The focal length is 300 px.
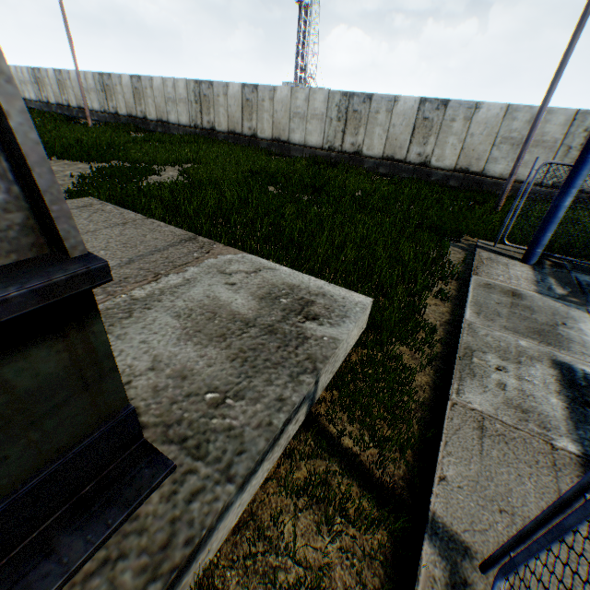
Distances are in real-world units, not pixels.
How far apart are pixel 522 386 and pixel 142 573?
13.9 ft

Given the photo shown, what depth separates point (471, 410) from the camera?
3.30 metres

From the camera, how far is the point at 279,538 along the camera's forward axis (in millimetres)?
2189

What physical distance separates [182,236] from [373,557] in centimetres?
514

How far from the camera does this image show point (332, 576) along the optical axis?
7.07 feet

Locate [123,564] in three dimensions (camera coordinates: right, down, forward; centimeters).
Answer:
(-94, 147, 161)

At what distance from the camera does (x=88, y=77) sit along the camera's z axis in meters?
25.3

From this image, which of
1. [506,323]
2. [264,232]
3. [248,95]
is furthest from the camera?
[248,95]

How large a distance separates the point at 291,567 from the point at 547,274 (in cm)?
773

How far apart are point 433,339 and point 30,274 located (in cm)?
477

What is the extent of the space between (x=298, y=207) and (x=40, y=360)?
25.1ft

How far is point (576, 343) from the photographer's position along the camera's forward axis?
180 inches

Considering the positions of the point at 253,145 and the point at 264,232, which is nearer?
the point at 264,232

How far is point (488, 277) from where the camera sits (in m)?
6.30

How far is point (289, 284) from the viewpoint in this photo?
14.1 feet

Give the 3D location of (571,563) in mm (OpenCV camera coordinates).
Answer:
(2060, 2005, 2201)

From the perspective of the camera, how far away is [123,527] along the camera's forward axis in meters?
1.74

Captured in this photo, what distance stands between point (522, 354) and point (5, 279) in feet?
17.7

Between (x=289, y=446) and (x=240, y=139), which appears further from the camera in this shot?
(x=240, y=139)

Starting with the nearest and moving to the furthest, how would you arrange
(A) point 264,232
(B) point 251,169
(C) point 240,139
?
1. (A) point 264,232
2. (B) point 251,169
3. (C) point 240,139

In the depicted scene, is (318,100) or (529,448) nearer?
(529,448)

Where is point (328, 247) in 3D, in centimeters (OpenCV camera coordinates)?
(77, -109, 675)

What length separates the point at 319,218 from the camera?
7.96 m
